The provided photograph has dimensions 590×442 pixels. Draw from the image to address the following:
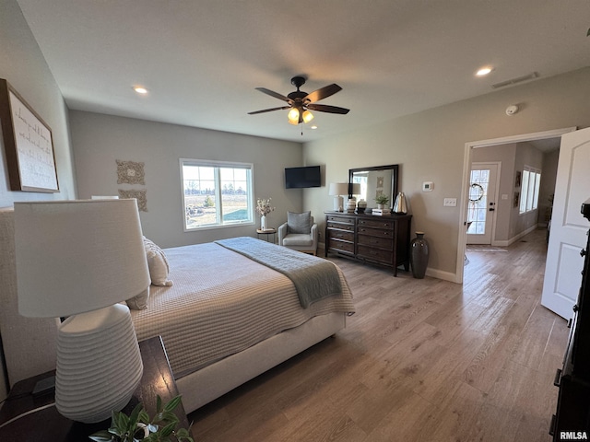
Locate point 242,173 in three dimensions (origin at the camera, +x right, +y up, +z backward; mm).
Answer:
(-1121, 1022, -5074)

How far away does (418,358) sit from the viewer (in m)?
1.94

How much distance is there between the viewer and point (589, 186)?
2178 mm

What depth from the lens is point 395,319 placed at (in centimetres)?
252

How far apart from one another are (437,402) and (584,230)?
2167 mm

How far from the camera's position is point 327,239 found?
4.72 m

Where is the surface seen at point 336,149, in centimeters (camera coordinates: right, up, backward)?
(87, 151, -500)

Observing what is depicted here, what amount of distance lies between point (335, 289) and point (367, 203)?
9.08 ft

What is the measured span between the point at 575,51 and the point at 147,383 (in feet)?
12.5

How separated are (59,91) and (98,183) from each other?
1.31 m

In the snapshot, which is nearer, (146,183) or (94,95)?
(94,95)

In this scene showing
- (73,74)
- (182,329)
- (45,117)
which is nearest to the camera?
(182,329)

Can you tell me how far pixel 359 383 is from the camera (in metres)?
1.70

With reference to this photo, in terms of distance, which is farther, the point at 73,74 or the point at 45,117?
the point at 73,74

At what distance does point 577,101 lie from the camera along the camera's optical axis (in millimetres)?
2389

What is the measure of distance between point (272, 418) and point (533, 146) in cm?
847

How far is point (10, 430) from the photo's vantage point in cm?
69

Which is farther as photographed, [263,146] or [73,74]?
[263,146]

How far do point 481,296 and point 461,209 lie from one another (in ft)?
3.83

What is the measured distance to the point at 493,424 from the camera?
140 cm

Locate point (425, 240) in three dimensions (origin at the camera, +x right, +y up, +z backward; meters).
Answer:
(2.01, -0.31, -3.63)

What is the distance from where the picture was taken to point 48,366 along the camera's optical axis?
3.16 feet

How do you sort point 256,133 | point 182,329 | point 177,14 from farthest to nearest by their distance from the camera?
point 256,133, point 177,14, point 182,329
